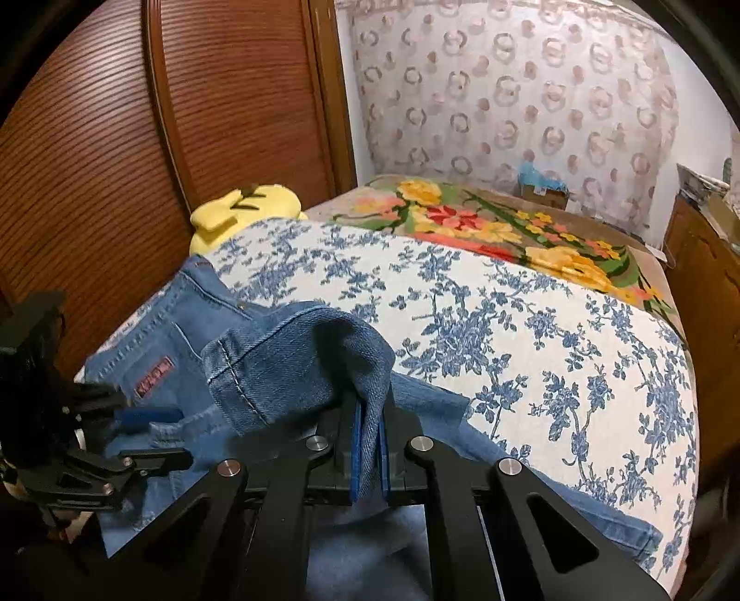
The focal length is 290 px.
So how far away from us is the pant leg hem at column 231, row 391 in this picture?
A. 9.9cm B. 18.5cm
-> A
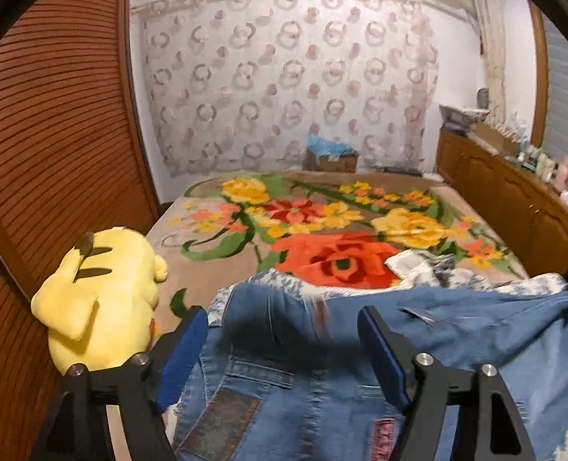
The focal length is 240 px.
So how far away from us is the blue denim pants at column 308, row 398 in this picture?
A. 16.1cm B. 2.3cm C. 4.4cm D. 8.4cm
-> A
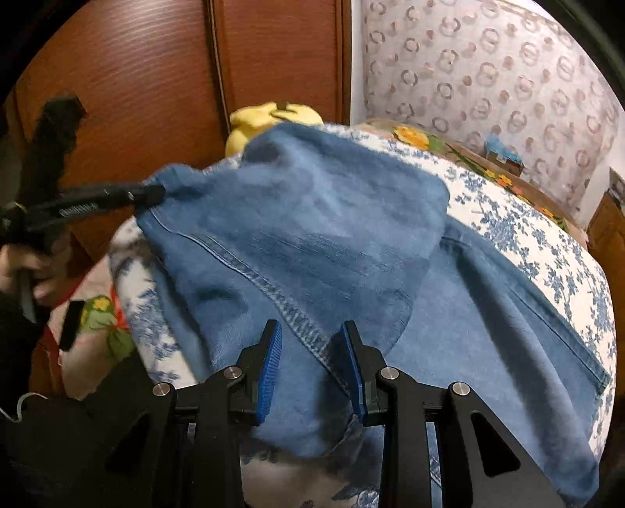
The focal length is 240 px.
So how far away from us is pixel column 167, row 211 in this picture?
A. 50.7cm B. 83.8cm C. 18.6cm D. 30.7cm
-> C
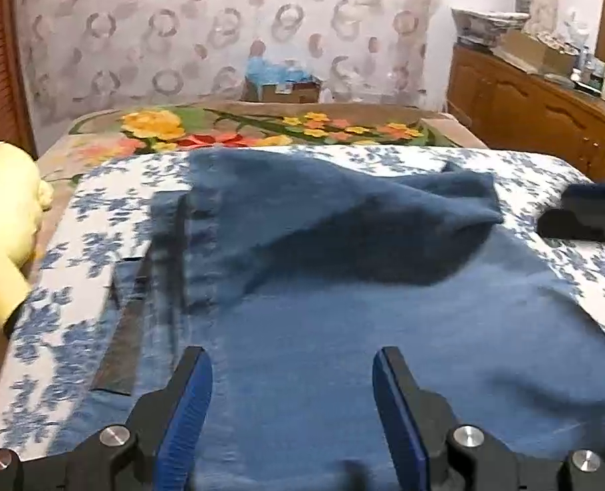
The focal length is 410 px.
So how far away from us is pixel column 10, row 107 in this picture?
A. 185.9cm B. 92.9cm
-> B
